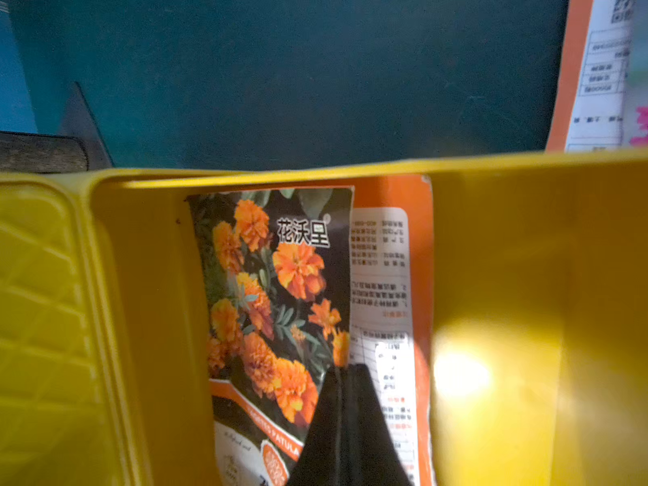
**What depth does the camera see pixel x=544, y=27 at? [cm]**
12.6

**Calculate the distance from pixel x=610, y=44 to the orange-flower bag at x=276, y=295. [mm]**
191

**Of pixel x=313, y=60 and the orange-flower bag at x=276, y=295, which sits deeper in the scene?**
pixel x=313, y=60

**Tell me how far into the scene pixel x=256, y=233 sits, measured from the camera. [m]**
0.144

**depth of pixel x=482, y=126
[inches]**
5.8

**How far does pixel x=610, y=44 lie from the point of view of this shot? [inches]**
4.5

